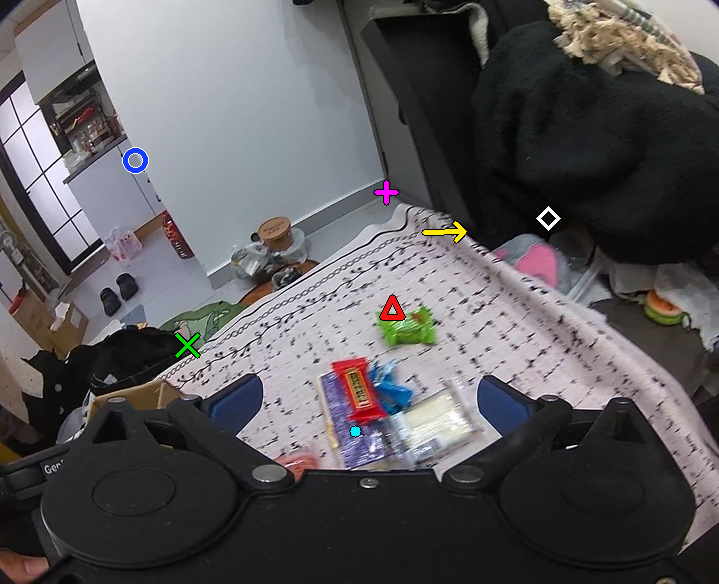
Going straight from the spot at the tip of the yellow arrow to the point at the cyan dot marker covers 25.8 cm.
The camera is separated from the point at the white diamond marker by 34.8 cm.
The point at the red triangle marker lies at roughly 39.7 cm from the camera.
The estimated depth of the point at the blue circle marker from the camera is 174.4 cm.
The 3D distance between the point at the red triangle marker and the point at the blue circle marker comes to 230.1 cm.
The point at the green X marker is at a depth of 112.4 cm.
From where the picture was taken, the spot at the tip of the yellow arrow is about 38.6 cm away.
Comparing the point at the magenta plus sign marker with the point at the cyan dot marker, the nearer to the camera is the point at the cyan dot marker.
